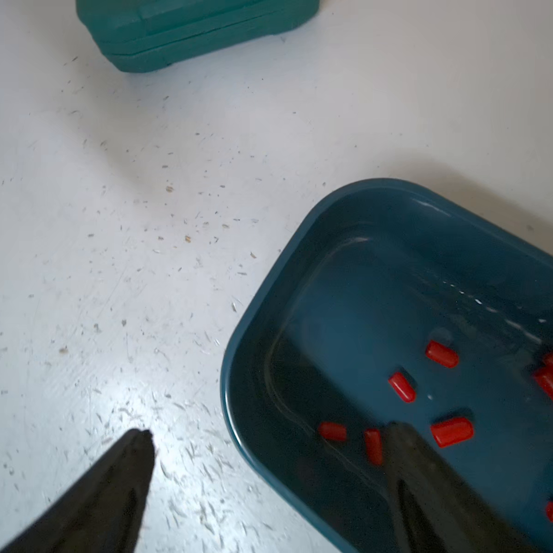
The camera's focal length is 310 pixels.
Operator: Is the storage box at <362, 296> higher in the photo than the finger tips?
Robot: Yes.
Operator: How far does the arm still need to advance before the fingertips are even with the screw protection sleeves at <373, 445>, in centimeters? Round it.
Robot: 7
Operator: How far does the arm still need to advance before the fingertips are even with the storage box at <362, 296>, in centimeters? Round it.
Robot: 13
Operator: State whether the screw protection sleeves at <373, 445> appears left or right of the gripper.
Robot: right
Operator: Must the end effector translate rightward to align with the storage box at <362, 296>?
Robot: Yes.
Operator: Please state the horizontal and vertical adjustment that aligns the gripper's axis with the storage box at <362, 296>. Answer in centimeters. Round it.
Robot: 7 right / 3 down
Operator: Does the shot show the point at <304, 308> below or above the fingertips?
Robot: Above.
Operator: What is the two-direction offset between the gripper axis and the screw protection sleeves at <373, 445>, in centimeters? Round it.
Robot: 7 right / 10 down
